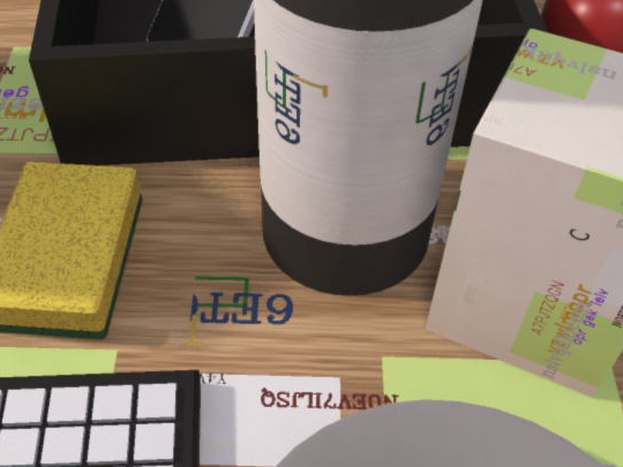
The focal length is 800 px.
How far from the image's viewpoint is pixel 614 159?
28.0cm

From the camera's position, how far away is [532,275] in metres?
0.326

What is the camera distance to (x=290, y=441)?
346 millimetres

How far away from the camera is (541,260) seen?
317 mm

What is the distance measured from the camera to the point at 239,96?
1.389 feet

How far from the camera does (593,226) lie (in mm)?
294

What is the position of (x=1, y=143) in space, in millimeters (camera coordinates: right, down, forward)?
(-182, -53, 462)

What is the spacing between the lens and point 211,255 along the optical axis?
41.2 centimetres

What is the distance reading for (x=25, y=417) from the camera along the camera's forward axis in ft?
1.085

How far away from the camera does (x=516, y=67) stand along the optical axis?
31.1 cm
